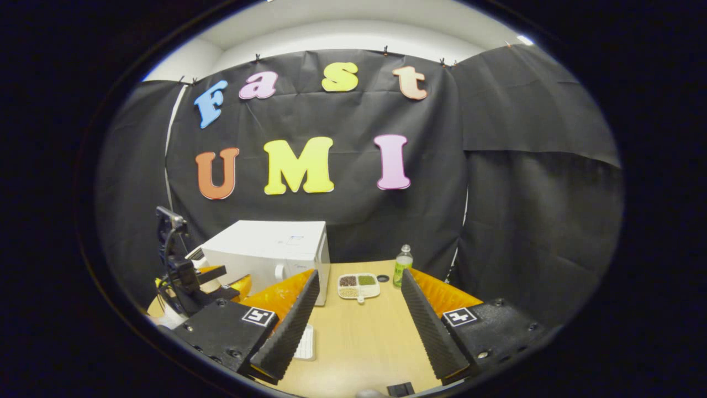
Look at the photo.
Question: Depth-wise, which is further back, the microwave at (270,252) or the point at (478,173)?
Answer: the point at (478,173)

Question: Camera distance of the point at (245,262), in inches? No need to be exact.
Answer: 17 inches

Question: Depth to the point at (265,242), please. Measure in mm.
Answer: 524 millimeters

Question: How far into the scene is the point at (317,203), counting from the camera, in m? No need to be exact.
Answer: 0.86 meters

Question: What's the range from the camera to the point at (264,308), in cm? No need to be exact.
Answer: 8 centimeters

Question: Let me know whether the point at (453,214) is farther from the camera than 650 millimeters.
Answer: yes

